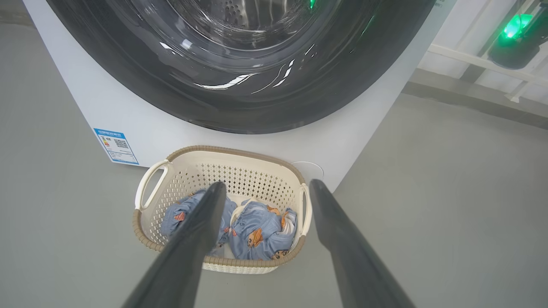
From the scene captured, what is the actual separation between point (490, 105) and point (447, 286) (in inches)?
47.83

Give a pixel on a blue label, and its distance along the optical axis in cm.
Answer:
(116, 146), 46.5 cm

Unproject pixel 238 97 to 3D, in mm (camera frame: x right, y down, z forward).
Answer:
(-55, -82, 335)

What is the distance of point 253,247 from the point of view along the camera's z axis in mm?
385

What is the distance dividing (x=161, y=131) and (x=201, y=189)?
0.531ft

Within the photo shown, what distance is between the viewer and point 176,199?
17.41 inches

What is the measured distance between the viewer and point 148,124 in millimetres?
415

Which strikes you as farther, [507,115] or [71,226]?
[507,115]

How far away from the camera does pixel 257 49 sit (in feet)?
1.112

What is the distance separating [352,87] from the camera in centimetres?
29.6

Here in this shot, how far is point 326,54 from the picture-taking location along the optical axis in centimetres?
28.8

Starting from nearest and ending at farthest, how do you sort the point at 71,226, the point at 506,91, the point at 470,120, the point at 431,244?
1. the point at 71,226
2. the point at 431,244
3. the point at 470,120
4. the point at 506,91

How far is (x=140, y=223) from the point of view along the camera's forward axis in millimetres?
324

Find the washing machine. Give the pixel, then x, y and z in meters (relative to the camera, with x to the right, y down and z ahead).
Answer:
[77,94], at (-0.357, -0.101, 0.373)

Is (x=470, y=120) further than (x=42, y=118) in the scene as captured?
Yes

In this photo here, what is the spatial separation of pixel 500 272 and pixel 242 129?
0.732 meters

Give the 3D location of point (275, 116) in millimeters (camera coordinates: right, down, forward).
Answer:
(3, -54, 342)

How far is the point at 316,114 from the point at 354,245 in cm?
27.6

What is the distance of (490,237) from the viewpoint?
574 mm
